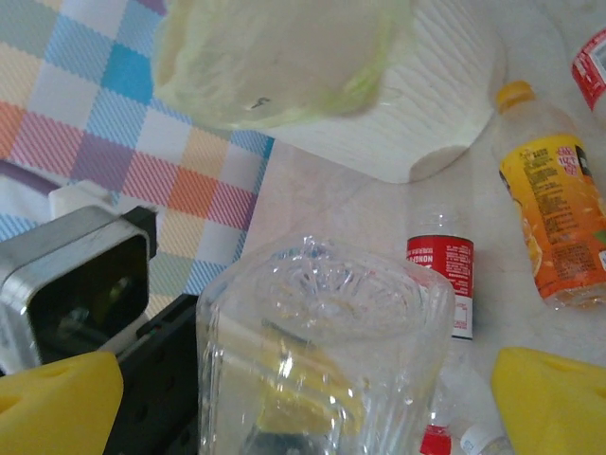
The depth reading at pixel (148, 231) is 12.8 cm.
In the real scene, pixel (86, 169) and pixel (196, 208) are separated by 21.3 cm, point to point.
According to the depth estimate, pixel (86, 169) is 66.0 cm from the camera.
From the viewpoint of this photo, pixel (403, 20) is 27.6 cm away.
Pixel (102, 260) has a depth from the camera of 11.2 cm.
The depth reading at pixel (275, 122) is 32.5 cm.
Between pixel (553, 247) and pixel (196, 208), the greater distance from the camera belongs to pixel (196, 208).
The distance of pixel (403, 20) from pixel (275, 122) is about 12.8 cm.
